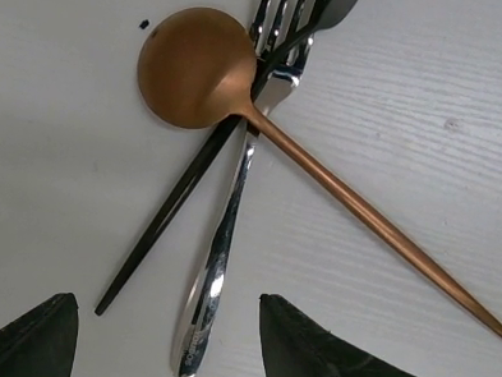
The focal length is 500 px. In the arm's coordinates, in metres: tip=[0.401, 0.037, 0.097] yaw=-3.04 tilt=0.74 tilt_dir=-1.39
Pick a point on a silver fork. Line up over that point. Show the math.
Silver fork: pixel (212, 281)
Spot straight below the gripper: (183, 258)
Error right in the picture ≈ 0.014 m
Error up in the picture ≈ -0.010 m
Picture right, in the arm's axes = (cos(yaw), sin(yaw)) = (cos(-3.04), sin(-3.04)) = (-0.995, -0.101)
Picture up, in the arm's axes = (-sin(yaw), cos(yaw)) = (0.101, -0.995)
Move = error right * picture right + error up * picture up = 0.014 * (-0.995, -0.101) + (-0.010) * (0.101, -0.995) = (-0.015, 0.009) m
New position = tip + move = (0.401, 0.037) + (-0.015, 0.009) = (0.386, 0.046) m
Length of the move = sqrt((-0.015)^2 + 0.009^2) = 0.017 m
Lined up before the move (within 0.02 m)? 0.017 < 0.02, so yes
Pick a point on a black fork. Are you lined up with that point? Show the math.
Black fork: pixel (179, 200)
Spot straight below the gripper: (183, 258)
Error right in the picture ≈ -0.001 m
Error up in the picture ≈ 0.027 m
Picture right, in the arm's axes = (cos(yaw), sin(yaw)) = (cos(-3.04), sin(-3.04)) = (-0.995, -0.101)
Picture up, in the arm's axes = (-sin(yaw), cos(yaw)) = (0.101, -0.995)
Move = error right * picture right + error up * picture up = -0.001 * (-0.995, -0.101) + 0.027 * (0.101, -0.995) = (0.004, -0.027) m
New position = tip + move = (0.401, 0.037) + (0.004, -0.027) = (0.405, 0.010) m
Length of the move = sqrt(0.004^2 + (-0.027)^2) = 0.027 m
Lined up (within 0.02 m)? 0.027 >= 0.02, so no
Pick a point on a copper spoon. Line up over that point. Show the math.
Copper spoon: pixel (198, 68)
Spot straight below the gripper: (183, 258)
Error right in the picture ≈ 0.008 m
Error up in the picture ≈ 0.081 m
Picture right, in the arm's axes = (cos(yaw), sin(yaw)) = (cos(-3.04), sin(-3.04)) = (-0.995, -0.101)
Picture up, in the arm's axes = (-sin(yaw), cos(yaw)) = (0.101, -0.995)
Move = error right * picture right + error up * picture up = 0.008 * (-0.995, -0.101) + 0.081 * (0.101, -0.995) = (0.000, -0.081) m
New position = tip + move = (0.401, 0.037) + (0.000, -0.081) = (0.401, -0.044) m
Length of the move = sqrt(0.000^2 + (-0.081)^2) = 0.081 m
Lined up before the move (within 0.02 m)? 0.081 >= 0.02, so no
